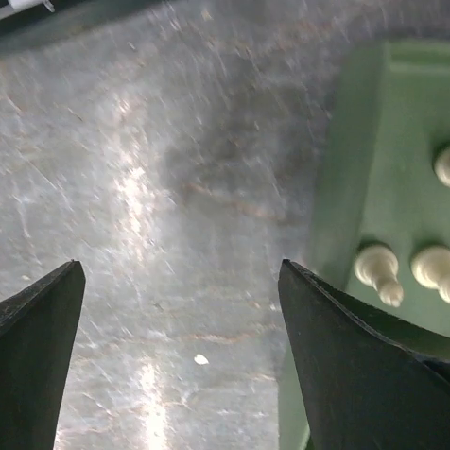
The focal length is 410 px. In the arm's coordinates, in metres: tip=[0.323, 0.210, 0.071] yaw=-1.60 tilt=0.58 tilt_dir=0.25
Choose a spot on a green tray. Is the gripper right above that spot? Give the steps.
Green tray: pixel (344, 157)
Going straight down, the gripper lands at: (202, 220)
Offset right in the image ≈ 0.066 m
Offset up in the image ≈ 0.033 m
Image right, in the arm's axes = (cos(yaw), sin(yaw)) = (cos(-1.60), sin(-1.60)) = (-0.029, -1.000)
Image up, in the arm's axes = (-sin(yaw), cos(yaw)) = (1.000, -0.029)
Move = offset right × image right + offset up × image up = 0.066 × (-0.029, -1.000) + 0.033 × (1.000, -0.029) = (0.031, -0.067) m
Target = tip + move = (0.323, 0.210) + (0.031, -0.067) = (0.354, 0.143) m
Distance to move = √(0.031² + (-0.067)²) = 0.074 m
Lined up (within 0.02 m)? 0.074 ≥ 0.02, so no
